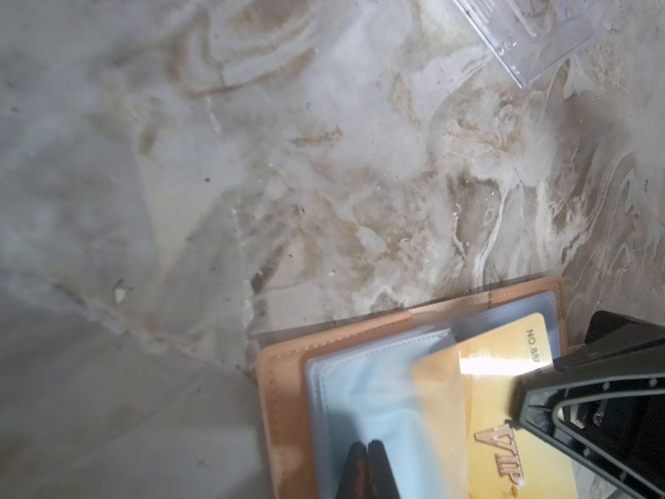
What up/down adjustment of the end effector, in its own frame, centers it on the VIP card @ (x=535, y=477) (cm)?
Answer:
3.3 down
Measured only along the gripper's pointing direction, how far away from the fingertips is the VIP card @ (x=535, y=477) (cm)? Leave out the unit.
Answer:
1.7
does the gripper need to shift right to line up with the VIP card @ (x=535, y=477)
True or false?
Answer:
True
